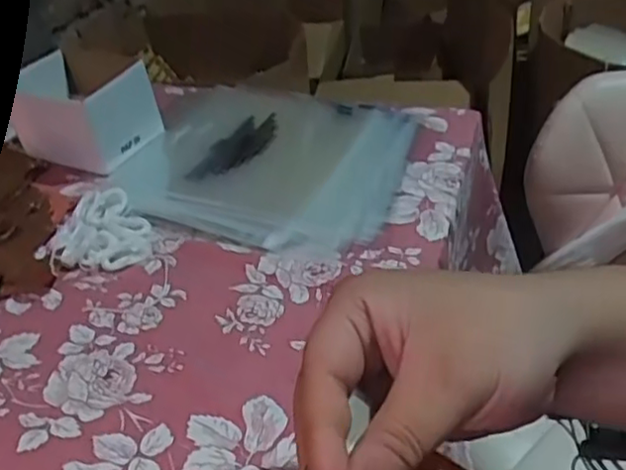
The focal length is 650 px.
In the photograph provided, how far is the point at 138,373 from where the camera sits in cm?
43.0

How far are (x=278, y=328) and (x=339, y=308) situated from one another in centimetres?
18.7

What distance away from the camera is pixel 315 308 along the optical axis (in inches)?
18.35

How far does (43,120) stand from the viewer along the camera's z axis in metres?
0.617

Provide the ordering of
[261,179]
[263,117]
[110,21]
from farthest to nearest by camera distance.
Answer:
[110,21] > [263,117] > [261,179]

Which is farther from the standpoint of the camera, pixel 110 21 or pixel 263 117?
pixel 110 21

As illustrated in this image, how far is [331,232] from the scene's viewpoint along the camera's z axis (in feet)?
1.694

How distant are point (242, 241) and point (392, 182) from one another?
146 mm

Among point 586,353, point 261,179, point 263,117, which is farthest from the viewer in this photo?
point 263,117

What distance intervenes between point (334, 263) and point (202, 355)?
0.399ft

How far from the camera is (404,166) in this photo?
0.593 meters

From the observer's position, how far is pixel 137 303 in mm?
480

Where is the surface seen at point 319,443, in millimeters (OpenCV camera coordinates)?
(2, 77, 239)

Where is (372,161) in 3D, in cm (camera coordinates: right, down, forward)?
(5.5, -6.7, 59.5)

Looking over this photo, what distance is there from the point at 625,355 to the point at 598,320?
2.3 centimetres

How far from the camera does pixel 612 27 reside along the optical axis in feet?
4.588

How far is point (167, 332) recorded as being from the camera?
454 mm

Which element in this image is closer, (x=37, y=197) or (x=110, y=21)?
(x=37, y=197)

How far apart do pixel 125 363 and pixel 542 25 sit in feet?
4.084

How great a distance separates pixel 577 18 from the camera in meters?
1.416

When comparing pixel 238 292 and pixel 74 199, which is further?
pixel 74 199

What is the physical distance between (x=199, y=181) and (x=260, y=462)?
0.936 ft

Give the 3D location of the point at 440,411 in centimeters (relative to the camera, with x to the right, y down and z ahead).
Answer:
(4.8, 6.6, 24.4)
